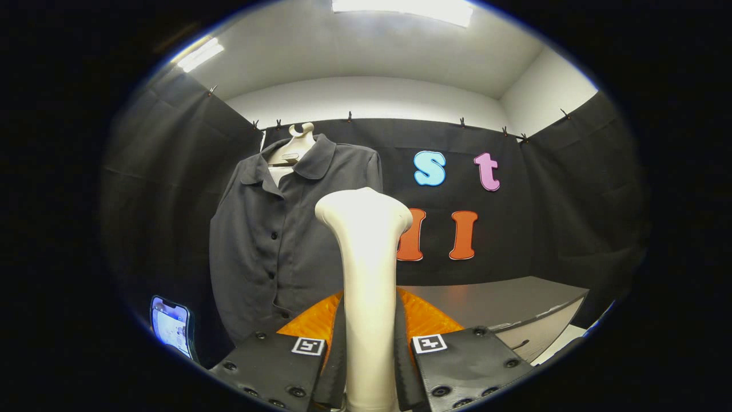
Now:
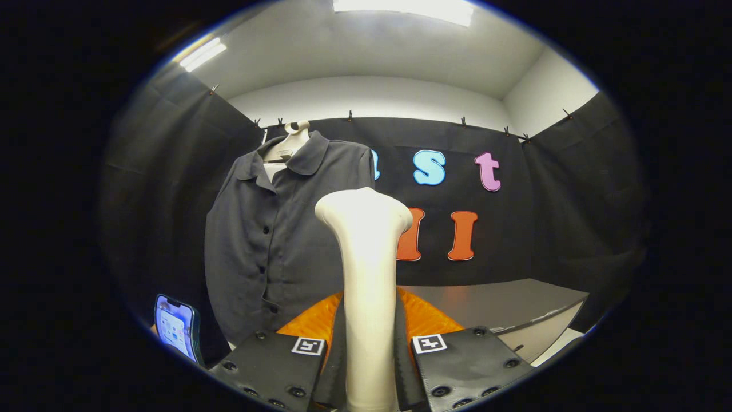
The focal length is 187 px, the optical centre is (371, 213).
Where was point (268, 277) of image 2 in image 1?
[278, 282]
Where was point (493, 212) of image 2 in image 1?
[492, 211]
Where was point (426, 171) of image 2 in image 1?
[426, 172]
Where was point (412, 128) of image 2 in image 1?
[411, 129]
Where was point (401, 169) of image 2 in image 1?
[402, 170]
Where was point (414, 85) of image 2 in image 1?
[411, 85]
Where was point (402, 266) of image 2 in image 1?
[403, 266]
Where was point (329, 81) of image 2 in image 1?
[326, 82]
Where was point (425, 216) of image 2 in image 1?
[426, 216]
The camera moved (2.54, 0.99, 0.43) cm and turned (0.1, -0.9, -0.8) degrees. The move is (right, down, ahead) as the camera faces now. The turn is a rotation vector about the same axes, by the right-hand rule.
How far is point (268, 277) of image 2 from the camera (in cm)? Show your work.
Same point in image 1: (278, 282)
Lens distortion: too large to triangulate
Estimated depth ≈ 33.0 cm
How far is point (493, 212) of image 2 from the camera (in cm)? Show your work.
Same point in image 1: (492, 211)
Lens distortion: too large to triangulate
Estimated depth ≈ 99.4 cm
